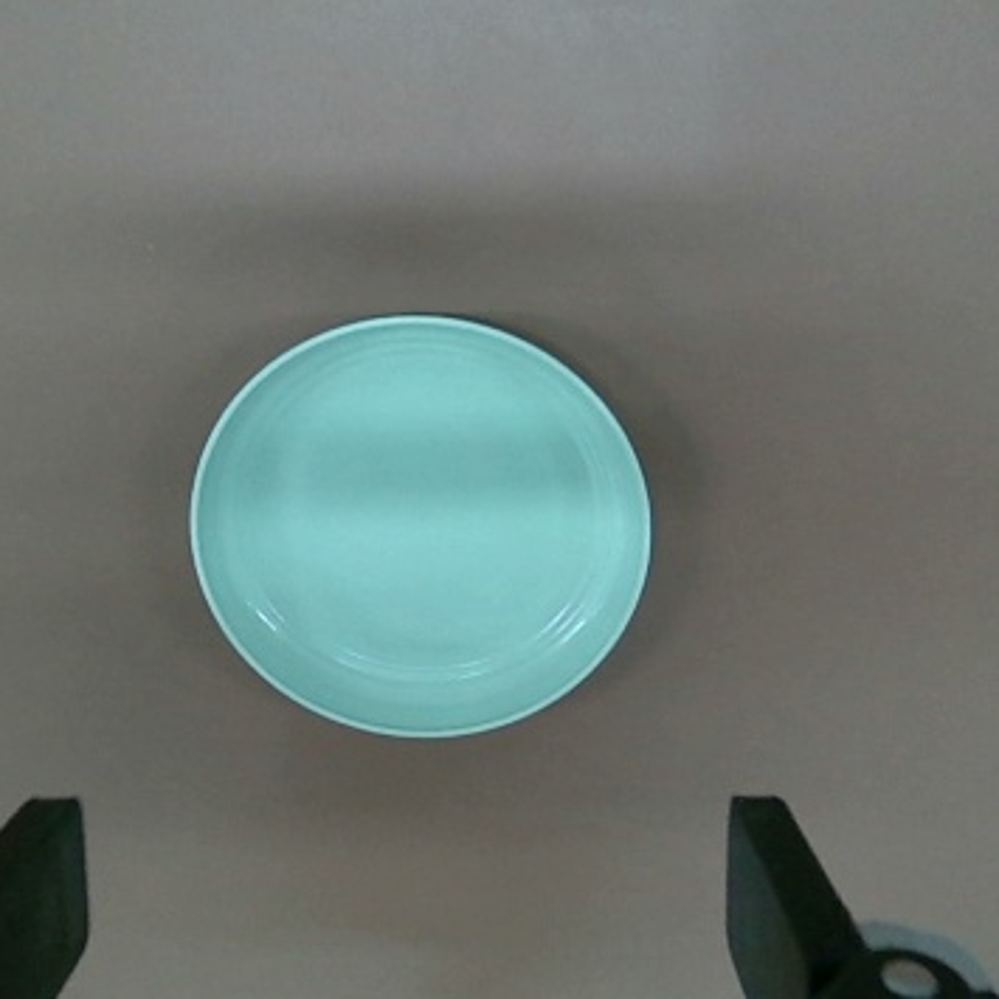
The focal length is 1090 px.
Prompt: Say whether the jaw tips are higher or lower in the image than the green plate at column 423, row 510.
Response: lower

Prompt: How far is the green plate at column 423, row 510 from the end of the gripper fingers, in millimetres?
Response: 324

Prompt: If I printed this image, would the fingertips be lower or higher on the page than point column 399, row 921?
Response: higher

